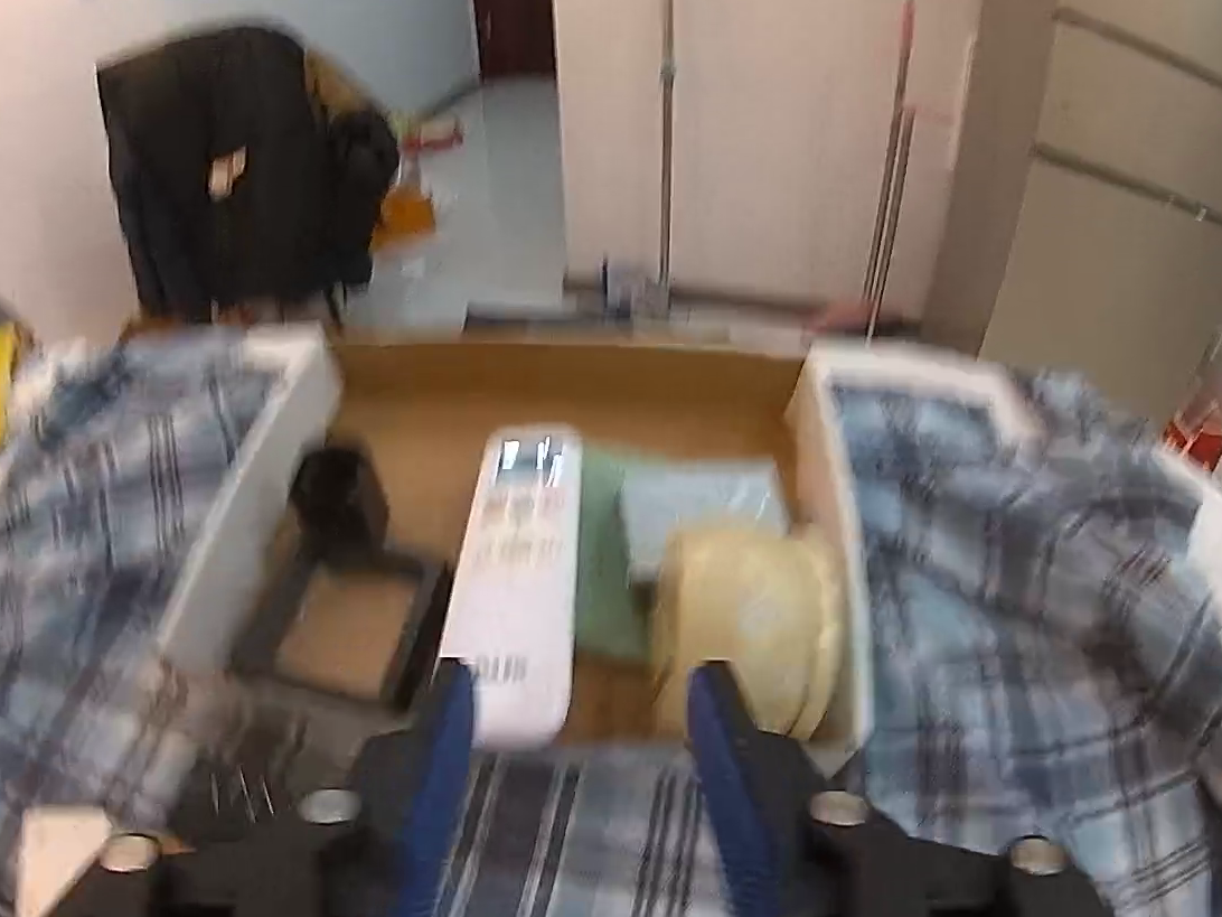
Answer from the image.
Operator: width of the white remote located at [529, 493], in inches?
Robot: 1.7
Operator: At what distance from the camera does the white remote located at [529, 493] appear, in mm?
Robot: 270
